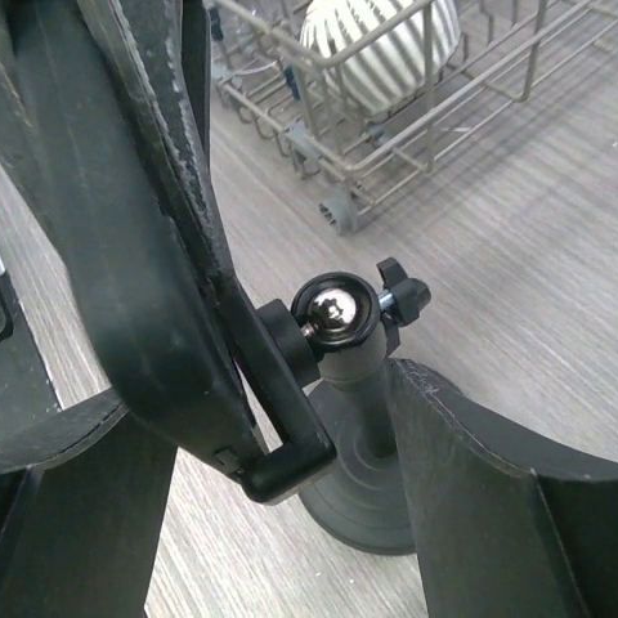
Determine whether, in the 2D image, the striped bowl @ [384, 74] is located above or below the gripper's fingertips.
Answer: above
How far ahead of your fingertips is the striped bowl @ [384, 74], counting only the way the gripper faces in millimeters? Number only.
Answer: 230
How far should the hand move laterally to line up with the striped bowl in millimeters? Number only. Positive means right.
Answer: 57
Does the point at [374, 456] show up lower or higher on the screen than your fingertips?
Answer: lower
